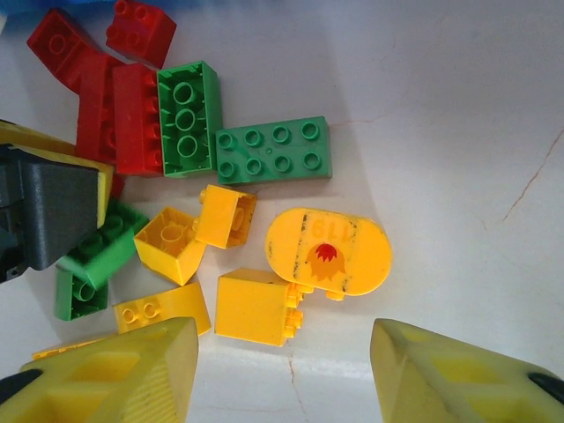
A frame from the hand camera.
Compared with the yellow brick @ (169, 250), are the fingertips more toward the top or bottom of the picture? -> bottom
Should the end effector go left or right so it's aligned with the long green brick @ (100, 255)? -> left
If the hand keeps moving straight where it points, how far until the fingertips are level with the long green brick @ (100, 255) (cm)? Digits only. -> 9.9
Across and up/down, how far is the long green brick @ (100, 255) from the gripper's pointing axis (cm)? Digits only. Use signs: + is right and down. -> [-10.8, 4.2]
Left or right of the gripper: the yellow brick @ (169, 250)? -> left
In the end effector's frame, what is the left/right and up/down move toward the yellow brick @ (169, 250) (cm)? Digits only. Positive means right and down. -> [-6.6, 3.7]
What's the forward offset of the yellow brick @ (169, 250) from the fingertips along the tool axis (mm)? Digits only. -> 98
